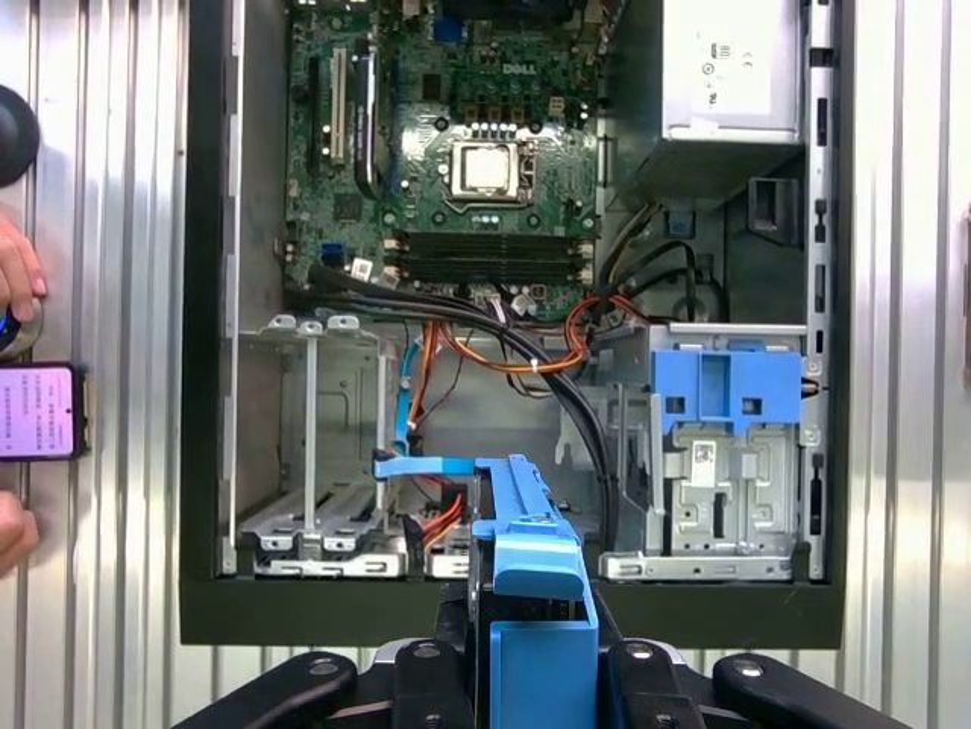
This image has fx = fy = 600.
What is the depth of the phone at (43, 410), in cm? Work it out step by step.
True span ≈ 7.8 cm
Edges: (43, 362), (43, 460)
Apparent span = 460 − 362 = 98 px
Distance from the camera = focal length × true span ÷ apparent span = 600 × 7.8 ÷ 98 = 47.8 cm
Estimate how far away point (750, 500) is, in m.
0.331
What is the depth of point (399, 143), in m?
0.470
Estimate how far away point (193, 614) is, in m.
0.312
